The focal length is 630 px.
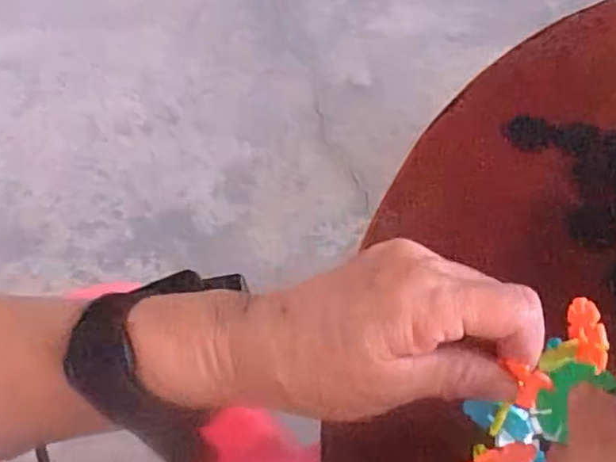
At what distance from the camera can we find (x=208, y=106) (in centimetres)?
120.6

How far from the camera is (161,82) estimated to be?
126.6cm

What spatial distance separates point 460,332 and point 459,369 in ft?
0.069

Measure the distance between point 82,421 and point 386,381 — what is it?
0.136 metres

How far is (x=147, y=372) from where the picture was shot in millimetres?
246

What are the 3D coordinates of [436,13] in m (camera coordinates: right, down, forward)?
(0.273, -0.444, 1.296)

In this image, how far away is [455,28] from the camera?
1300mm

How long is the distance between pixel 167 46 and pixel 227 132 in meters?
0.275

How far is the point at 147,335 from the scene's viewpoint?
246 millimetres

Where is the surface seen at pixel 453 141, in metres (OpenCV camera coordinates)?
(0.100, -0.059, 0.415)

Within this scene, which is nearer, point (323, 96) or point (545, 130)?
point (545, 130)

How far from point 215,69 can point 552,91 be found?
901mm

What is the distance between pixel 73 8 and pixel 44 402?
1310 mm

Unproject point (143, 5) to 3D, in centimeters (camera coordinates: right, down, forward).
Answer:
(-32.9, -46.5, 140.2)

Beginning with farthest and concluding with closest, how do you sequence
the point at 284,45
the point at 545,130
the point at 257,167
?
the point at 284,45 > the point at 257,167 > the point at 545,130

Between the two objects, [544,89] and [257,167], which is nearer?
[544,89]

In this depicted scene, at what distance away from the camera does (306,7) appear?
1.314 metres

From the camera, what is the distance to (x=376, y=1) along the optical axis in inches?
51.30

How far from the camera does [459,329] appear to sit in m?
0.219

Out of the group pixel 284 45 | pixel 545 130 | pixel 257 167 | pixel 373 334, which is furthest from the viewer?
pixel 284 45

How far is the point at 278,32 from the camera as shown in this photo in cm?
126.5

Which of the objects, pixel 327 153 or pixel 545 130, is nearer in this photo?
pixel 545 130

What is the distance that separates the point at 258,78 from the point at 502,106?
32.87 inches
